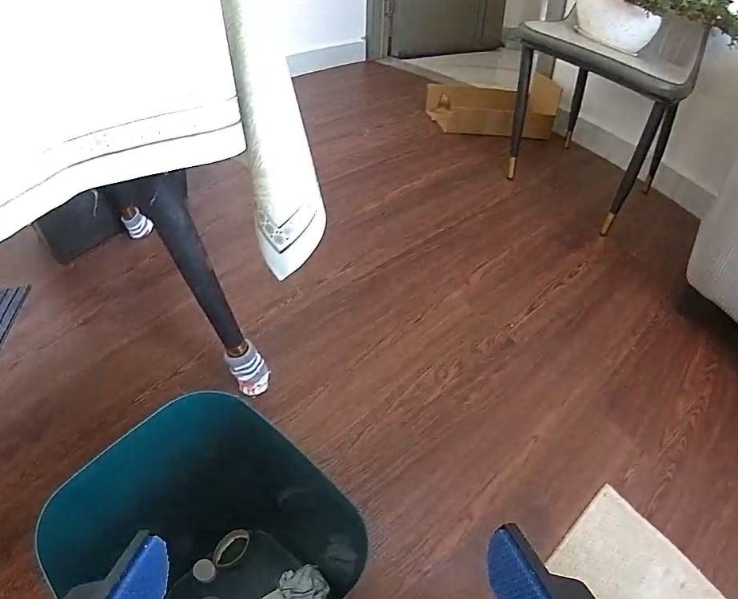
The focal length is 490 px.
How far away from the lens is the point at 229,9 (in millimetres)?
321

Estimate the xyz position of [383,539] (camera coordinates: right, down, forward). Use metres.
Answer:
(0.023, 0.307, 0.579)

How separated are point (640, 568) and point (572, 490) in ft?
0.533

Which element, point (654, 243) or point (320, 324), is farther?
point (654, 243)

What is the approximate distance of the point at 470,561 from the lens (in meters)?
0.561

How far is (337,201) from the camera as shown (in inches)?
44.65

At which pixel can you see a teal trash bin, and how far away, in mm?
[200,500], 481 mm

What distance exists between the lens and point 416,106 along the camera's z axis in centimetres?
163.2

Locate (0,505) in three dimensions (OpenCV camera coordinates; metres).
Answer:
(-0.571, 0.292, 0.550)

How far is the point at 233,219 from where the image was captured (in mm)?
1072

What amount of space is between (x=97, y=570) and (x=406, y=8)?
7.498 ft

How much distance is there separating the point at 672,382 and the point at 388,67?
5.625 ft

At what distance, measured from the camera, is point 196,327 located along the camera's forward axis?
0.832 metres

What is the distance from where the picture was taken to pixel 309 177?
0.441 meters

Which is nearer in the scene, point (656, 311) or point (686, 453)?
point (686, 453)

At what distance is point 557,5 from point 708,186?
28.31 inches

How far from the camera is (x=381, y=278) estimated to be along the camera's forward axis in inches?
37.08

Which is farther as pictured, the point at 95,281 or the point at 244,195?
the point at 244,195
